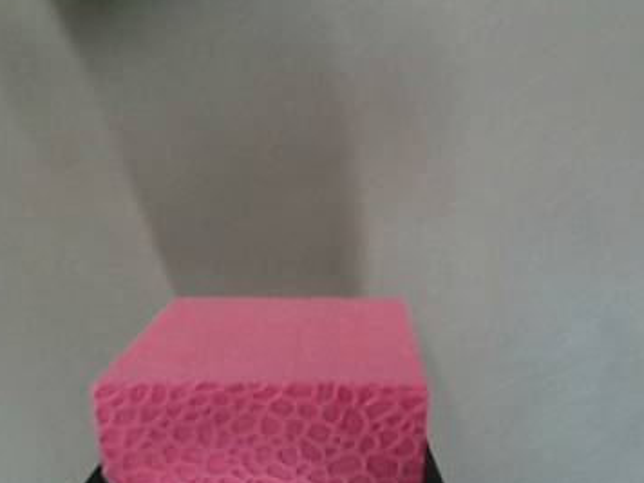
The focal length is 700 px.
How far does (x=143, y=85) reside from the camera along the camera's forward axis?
0.752 ft

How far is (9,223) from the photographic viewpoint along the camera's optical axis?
0.817 ft

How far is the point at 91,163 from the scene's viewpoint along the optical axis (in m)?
0.239

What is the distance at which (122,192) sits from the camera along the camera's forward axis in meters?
0.240

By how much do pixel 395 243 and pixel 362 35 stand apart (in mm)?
67

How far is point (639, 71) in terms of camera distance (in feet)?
0.675

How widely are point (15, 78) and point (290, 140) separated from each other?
0.318 ft

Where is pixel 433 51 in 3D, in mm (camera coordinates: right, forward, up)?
(34, 213, 58)

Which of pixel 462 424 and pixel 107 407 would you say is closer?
pixel 107 407

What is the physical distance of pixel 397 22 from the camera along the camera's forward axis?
21.2 centimetres

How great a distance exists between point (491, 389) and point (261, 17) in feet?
0.473

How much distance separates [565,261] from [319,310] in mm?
92

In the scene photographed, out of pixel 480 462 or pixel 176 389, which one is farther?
pixel 480 462

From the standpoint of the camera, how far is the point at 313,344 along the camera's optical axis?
0.150m

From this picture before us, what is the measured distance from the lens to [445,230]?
0.744ft

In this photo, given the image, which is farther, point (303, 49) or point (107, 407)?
point (303, 49)

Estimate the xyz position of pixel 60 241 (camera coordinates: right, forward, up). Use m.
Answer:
(-0.093, 0.248, 0.000)

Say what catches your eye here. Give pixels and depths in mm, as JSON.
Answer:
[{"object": "red block", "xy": [261, 478], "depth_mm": 130}]
